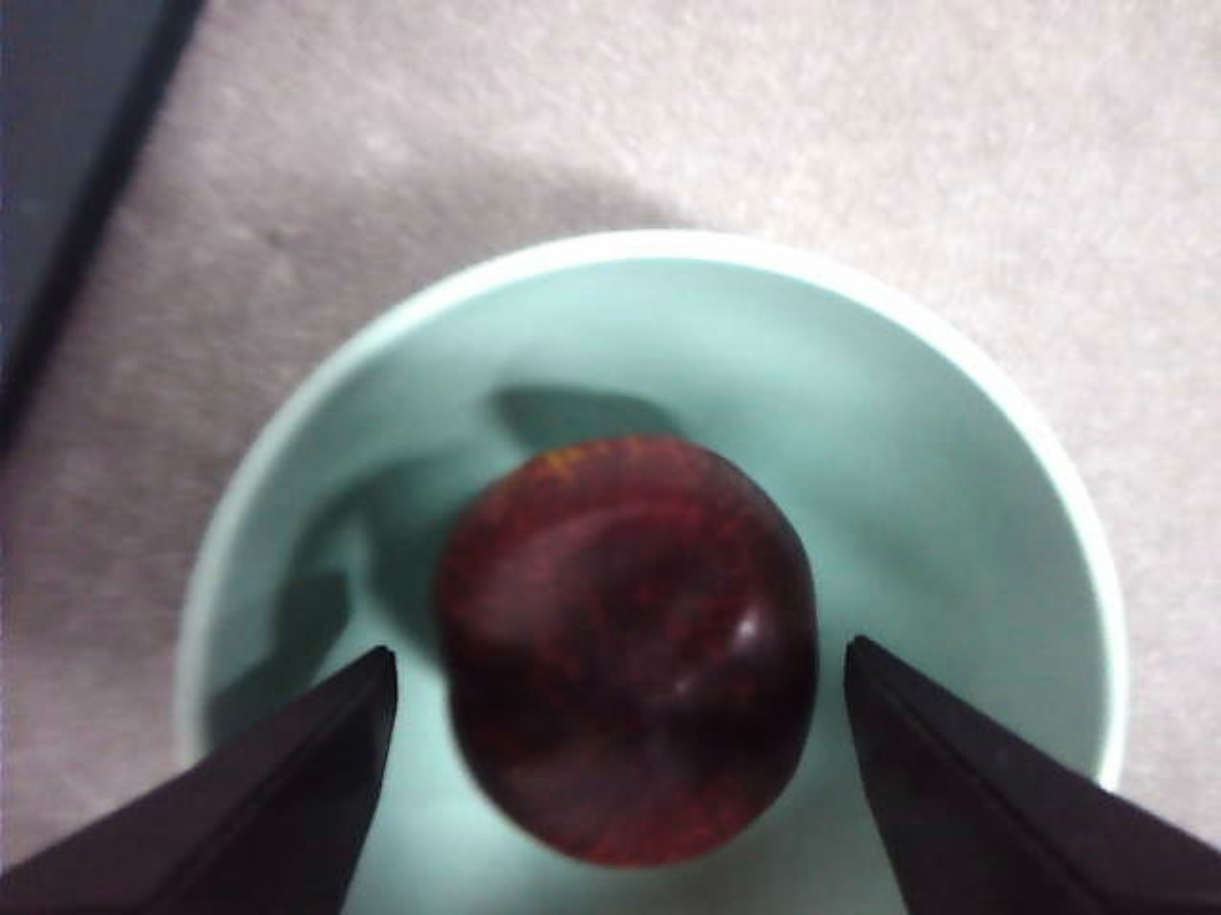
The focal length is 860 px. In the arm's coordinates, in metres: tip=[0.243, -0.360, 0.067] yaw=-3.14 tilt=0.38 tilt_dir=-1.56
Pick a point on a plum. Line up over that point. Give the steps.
Plum: at (628, 650)
Spot straight below the gripper: (631, 666)
Gap right in the image: about -0.001 m
Gap up in the image: about 0.005 m
Image right, in the arm's axes = (cos(yaw), sin(yaw)) = (cos(-3.14), sin(-3.14)) = (-1.000, -0.002)
Image up, in the arm's axes = (-sin(yaw), cos(yaw)) = (0.002, -1.000)
Move = gap right * image right + gap up * image up = -0.001 * (-1.000, -0.002) + 0.005 * (0.002, -1.000) = (0.001, -0.005) m
Goal = tip + move = (0.243, -0.360) + (0.001, -0.005) = (0.244, -0.365) m
Length of the move = sqrt(0.001^2 + (-0.005)^2) = 0.005 m
Lined up already (within 0.02 m)? 0.005 < 0.02, so yes
